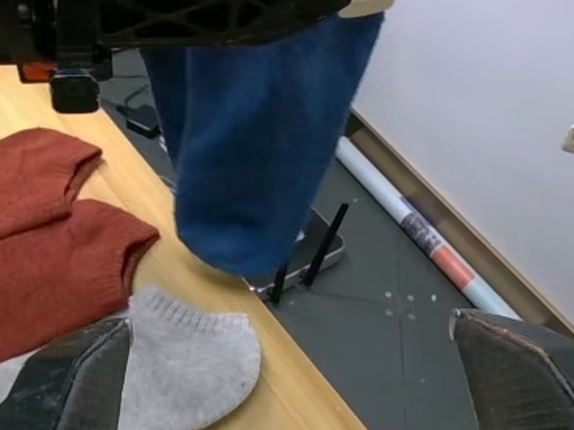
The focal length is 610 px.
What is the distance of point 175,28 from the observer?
0.174m

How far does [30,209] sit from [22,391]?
0.341 metres

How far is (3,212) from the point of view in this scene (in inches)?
15.10

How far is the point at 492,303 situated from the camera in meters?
1.172

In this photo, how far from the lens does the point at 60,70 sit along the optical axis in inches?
6.75

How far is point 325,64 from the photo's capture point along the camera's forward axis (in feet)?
0.904

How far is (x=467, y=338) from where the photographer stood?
0.347 feet

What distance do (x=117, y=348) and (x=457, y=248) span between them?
123.9cm

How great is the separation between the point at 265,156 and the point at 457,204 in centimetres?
99.6

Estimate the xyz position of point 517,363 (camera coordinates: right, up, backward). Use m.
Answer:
(0.032, -0.021, -0.086)

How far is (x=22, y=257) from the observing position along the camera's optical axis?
0.360m

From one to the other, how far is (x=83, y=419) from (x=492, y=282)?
123.5 centimetres

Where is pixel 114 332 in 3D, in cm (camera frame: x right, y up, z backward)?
(-2.8, -1.9, -9.4)

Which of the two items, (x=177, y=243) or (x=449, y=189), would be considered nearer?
(x=177, y=243)

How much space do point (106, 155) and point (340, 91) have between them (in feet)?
0.736

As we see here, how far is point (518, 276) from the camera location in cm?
116.4

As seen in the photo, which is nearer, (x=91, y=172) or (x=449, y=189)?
(x=91, y=172)

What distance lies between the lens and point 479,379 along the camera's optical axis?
100mm

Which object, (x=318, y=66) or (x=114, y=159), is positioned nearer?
(x=318, y=66)

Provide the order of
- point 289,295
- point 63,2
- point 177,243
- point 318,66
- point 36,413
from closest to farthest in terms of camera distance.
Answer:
point 36,413 < point 63,2 < point 318,66 < point 177,243 < point 289,295

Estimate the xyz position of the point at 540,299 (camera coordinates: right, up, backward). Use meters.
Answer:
(0.465, -0.158, -1.141)

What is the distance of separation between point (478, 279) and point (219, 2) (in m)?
1.121

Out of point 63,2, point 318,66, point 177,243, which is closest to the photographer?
point 63,2
